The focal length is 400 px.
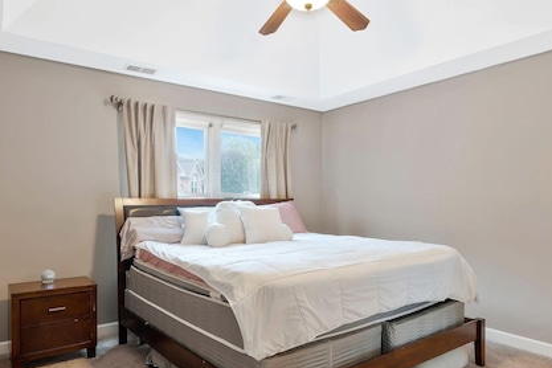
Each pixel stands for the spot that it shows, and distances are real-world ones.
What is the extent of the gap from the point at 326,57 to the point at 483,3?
64.8 inches

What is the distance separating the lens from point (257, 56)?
4072 mm

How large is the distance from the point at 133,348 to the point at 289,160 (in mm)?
2719

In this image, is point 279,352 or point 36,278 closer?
point 279,352

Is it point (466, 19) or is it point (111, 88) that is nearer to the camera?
point (466, 19)

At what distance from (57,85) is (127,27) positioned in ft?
2.65

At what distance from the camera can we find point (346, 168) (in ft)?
16.3

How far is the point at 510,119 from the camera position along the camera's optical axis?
134 inches

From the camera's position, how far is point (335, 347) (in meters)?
2.02

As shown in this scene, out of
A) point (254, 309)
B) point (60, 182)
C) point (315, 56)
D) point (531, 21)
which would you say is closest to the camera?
point (254, 309)

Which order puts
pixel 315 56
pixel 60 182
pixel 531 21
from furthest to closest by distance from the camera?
1. pixel 315 56
2. pixel 60 182
3. pixel 531 21

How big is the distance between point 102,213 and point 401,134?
3118 millimetres

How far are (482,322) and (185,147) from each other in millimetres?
3202

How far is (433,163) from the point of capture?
3978 millimetres

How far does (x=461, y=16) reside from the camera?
3213mm

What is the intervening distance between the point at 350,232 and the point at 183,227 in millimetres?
2196

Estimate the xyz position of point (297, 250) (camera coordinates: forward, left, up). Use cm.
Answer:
(275, -15, -48)

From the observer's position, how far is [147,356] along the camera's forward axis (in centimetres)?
298

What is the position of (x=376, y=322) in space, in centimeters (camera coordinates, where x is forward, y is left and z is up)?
(225, -59, -82)

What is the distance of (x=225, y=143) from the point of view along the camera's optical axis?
4.59 metres

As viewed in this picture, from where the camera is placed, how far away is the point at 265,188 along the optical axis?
4725 millimetres

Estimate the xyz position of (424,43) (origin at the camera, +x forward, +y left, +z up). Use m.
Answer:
(3.55, -1.29, 1.21)

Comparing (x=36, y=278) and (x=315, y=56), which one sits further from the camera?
(x=315, y=56)
